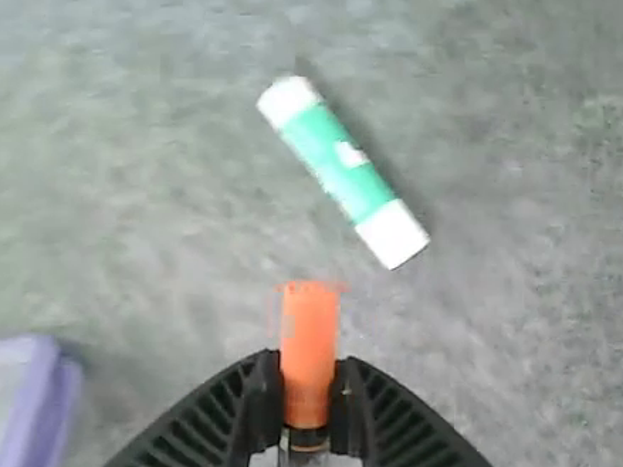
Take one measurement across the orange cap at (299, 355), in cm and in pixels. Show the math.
Physical size: about 1.1 cm
Opposite edges: (280, 355), (335, 355)
Size in pixels = 335 - 280 = 55 px
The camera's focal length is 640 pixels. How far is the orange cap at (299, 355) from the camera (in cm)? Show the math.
Depth = focal length * physical size / size in pixels = 640 * 1.1 / 55 = 12.8 cm
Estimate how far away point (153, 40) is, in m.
0.263
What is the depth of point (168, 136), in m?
0.266
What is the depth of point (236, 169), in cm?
26.5
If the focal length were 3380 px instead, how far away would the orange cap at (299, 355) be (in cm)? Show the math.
Depth = focal length * physical size / size in pixels = 3380 * 1.1 / 55 = 67.6 cm
